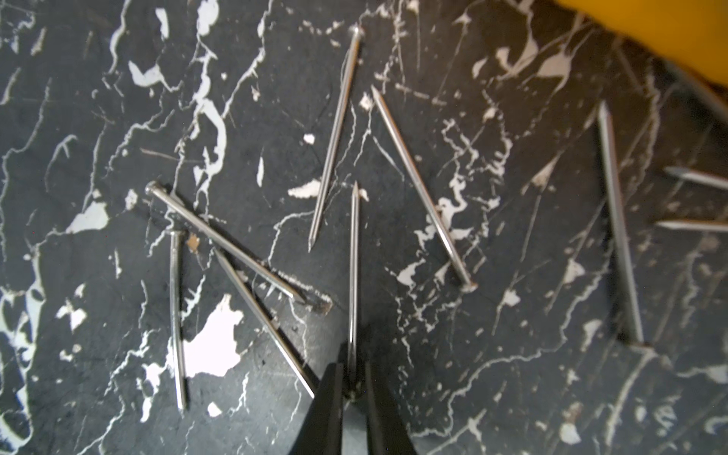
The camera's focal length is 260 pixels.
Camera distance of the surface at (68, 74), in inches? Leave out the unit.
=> 4.4
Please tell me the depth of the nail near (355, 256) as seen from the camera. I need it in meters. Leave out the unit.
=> 0.097
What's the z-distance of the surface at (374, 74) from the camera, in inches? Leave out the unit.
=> 3.7
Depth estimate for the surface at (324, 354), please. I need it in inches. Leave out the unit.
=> 4.0
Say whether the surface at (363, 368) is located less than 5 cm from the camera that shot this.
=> no
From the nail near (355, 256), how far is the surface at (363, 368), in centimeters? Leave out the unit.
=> 4.0
